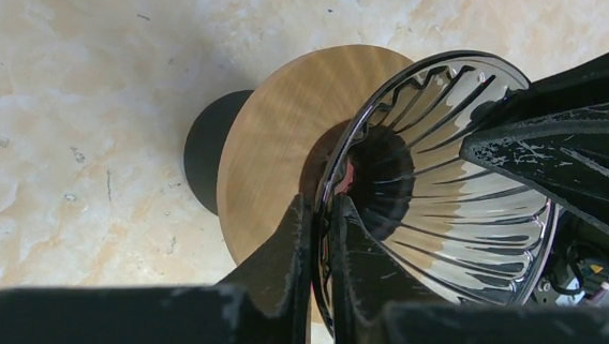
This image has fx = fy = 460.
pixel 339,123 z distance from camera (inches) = 7
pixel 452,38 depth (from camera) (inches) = 16
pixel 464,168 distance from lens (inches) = 7
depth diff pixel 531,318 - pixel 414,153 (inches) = -6
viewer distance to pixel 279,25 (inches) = 13
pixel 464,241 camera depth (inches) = 7
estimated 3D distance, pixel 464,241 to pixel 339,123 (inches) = 3
